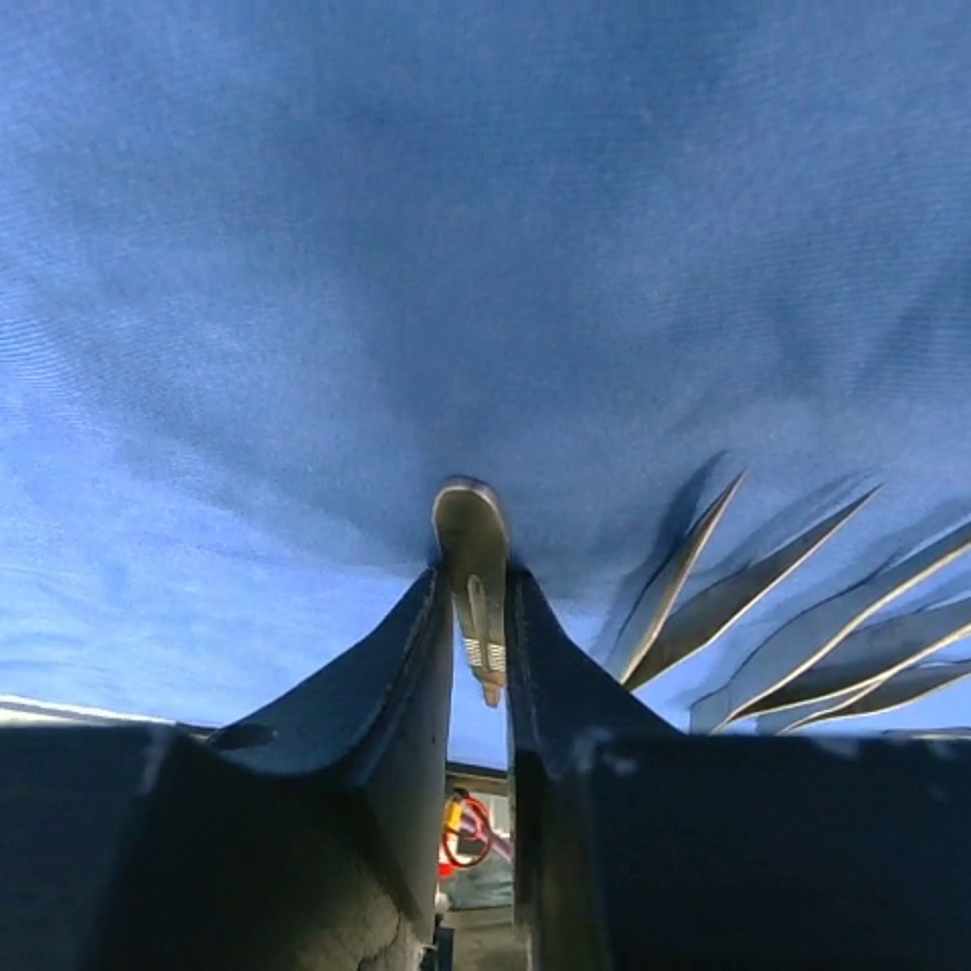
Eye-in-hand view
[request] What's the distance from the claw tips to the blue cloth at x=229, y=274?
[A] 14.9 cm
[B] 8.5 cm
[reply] [B] 8.5 cm
